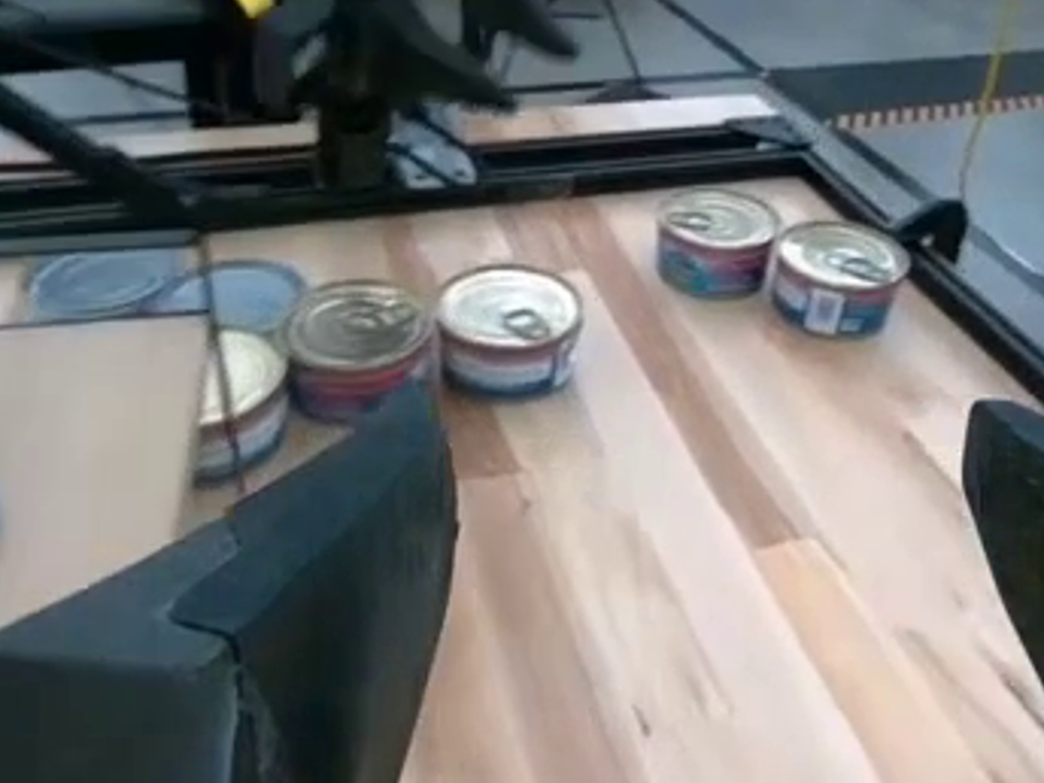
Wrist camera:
Q1. Taking max over x of the image's centre point and the silvery lid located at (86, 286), which would be picked, the object or the centre?
1. the centre
2. the object
A1. 1

Q2. Dragging the silvery lid to the left in the image: away from the centre or toward the centre?
1. away from the centre
2. toward the centre
A2. 1

Q3. Which image direction, right or left, takes a centred tool toward the tin located at (720, 226)?
1. right
2. left
A3. 1

